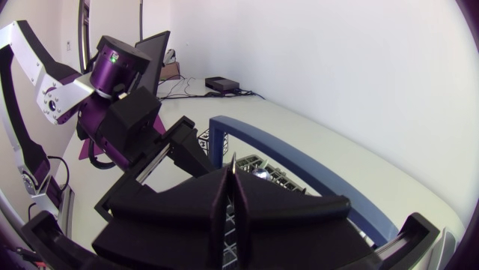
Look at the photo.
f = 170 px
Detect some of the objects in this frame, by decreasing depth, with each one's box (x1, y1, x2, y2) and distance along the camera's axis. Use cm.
- brown cardboard box: [160, 62, 180, 81]; 202.2 cm
- black monitor: [135, 31, 170, 96]; 77.4 cm

